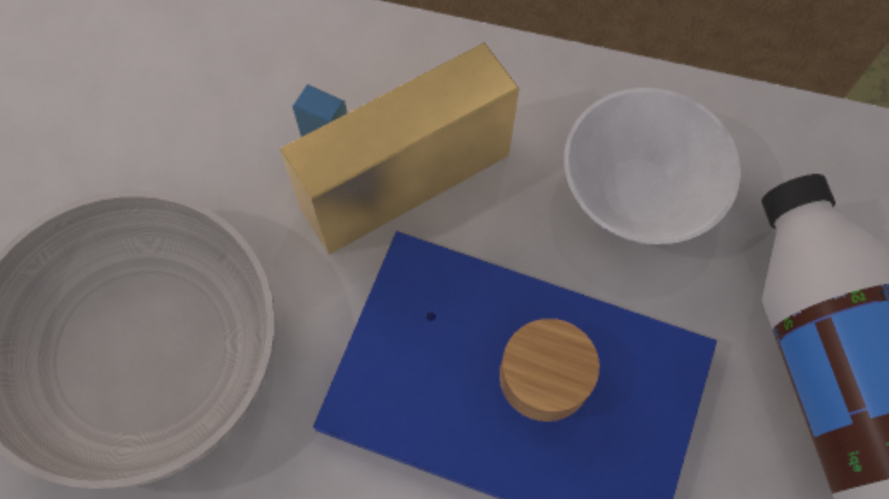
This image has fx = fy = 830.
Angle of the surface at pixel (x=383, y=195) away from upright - 0 degrees
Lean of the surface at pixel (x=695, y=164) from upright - 44 degrees
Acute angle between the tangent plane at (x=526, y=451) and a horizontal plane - 0 degrees
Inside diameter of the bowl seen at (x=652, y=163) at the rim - 81 mm
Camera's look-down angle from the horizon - 66 degrees
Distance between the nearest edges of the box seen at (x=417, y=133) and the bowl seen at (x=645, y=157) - 27 mm
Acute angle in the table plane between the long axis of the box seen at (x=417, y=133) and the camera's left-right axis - 32 degrees
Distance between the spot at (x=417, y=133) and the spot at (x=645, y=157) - 131 mm
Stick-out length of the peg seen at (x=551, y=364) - 21 mm
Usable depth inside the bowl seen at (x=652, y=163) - 27 mm
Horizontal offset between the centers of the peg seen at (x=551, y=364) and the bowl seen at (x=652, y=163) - 114 mm
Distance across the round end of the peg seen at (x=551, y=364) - 43 mm
